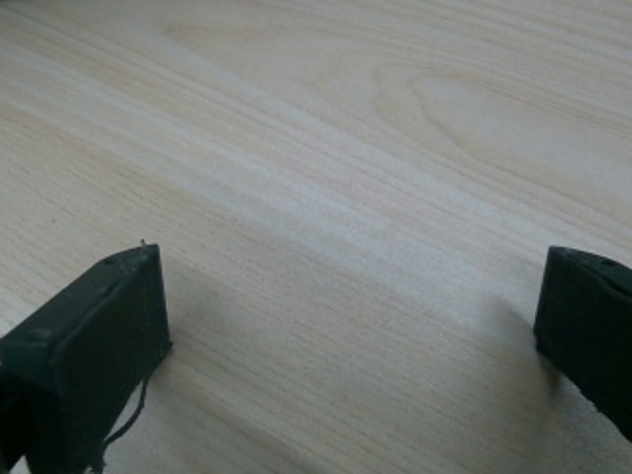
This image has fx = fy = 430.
I'm wondering how far pixel (453, 330) is from pixel (214, 395).
Options: 3.0 cm | 5.6 cm
5.6 cm
How long would a straight line from pixel (555, 332) to pixel (443, 279) be?
Options: 5.1 cm | 2.9 cm
2.9 cm
depth from camera for pixel (443, 279)
Options: 10.6 cm | 6.3 cm
10.6 cm
What's the as-the-crow-flies distance from pixel (471, 362) to pixel (83, 101)?
Options: 1.8 cm | 3.5 cm | 6.9 cm | 13.5 cm
13.5 cm
Is the distance from the camera to pixel (214, 395) smaller than the distance from the camera to pixel (601, 380)?
Options: No | Yes
No
Which is closer to where the photo was taken from, pixel (471, 362) or pixel (83, 101)?
Options: pixel (471, 362) | pixel (83, 101)
pixel (471, 362)
What's the distance from my viewpoint to pixel (453, 330)?
Options: 10.0 cm | 21.0 cm
10.0 cm
Does pixel (555, 332) fall at a range of less than 4 cm from the camera?
Options: Yes | No
No
